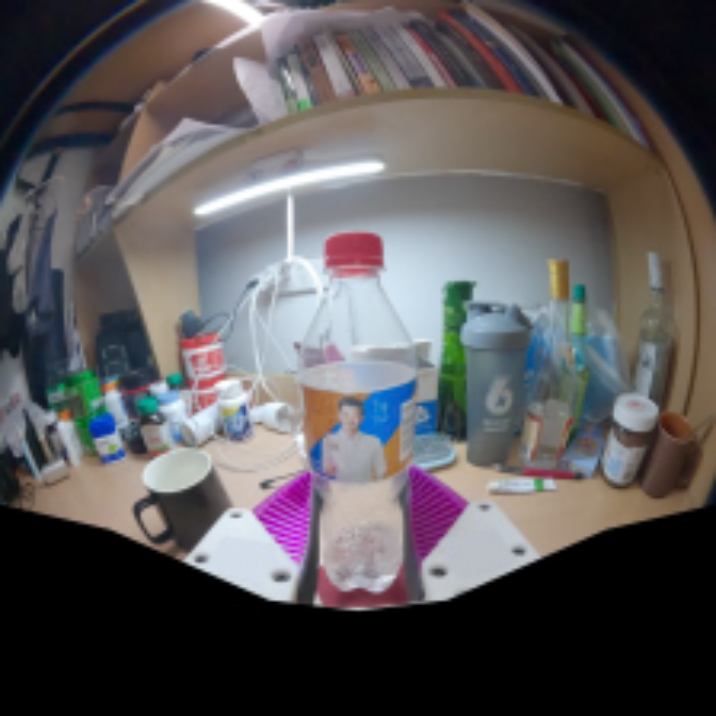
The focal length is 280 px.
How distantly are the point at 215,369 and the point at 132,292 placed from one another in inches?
10.75

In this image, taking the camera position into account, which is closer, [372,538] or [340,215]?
[372,538]

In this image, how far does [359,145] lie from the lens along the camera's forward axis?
0.307m

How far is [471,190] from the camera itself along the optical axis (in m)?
0.516

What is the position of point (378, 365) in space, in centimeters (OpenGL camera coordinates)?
(0.6, -0.3, -9.3)

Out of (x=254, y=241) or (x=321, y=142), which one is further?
(x=254, y=241)

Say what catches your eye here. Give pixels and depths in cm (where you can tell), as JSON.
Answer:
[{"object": "bookshelf", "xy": [385, 65]}, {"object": "dark mug", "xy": [177, 497], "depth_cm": 19.3}, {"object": "cluttered wooden desk", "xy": [97, 513]}, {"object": "red-capped water bottle", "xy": [356, 369]}, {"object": "plastic bottle", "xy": [362, 535], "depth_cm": 11.3}]

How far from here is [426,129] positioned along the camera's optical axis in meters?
0.257

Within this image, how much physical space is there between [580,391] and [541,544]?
242mm

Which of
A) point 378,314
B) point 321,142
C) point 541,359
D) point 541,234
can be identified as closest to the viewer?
point 378,314

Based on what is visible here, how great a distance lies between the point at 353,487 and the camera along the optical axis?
0.103 meters

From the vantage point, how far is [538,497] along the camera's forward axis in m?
0.262

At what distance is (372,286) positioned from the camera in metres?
0.101

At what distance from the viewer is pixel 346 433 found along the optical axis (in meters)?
0.096

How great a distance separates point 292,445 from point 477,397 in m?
0.311

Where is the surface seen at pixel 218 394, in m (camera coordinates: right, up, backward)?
(-0.251, -0.068, -0.451)

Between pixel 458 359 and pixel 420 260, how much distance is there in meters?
0.281

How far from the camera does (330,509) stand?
0.112 metres
